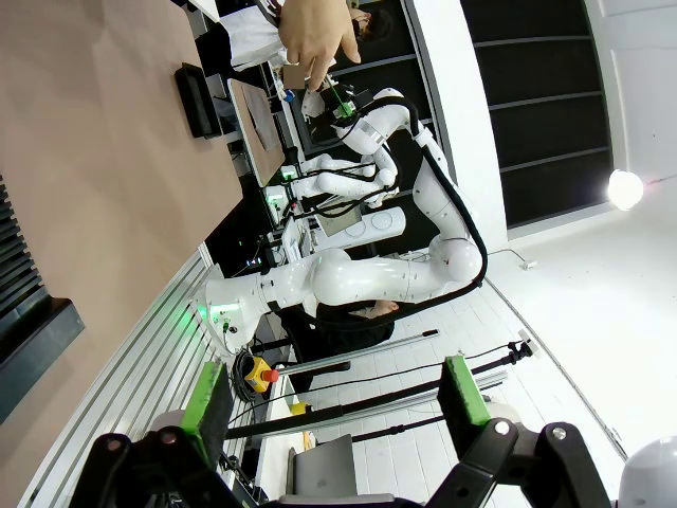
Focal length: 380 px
Q1. Distance from camera to the point at 463,110: does it exceed 6ft? Write 1 for yes and 0 for no.
A1. 1

Q2. Distance from camera to the point at 575,438: does it exceed 0.2ft? Write 1 for yes and 0 for no.
A2. 1

Q3. Distance from camera to the point at 335,470: does it exceed 2ft? Write 1 for yes and 0 for no.
A3. 1

Q4. Distance from camera to the point at 479,173: does it exceed 40ft? Write 1 for yes and 0 for no.
A4. 0

Q5. Distance from camera to the point at 369,74: does it exceed 10ft? Write 1 for yes and 0 for no.
A5. 1

Q6. Distance from camera to the point at 583,306: does it exceed 18ft? Write 1 for yes and 0 for no.
A6. 0

Q7. Work out how far the point at 461,142 is from the camera's viewpoint. Measure in feet.
A7. Around 14.5ft.

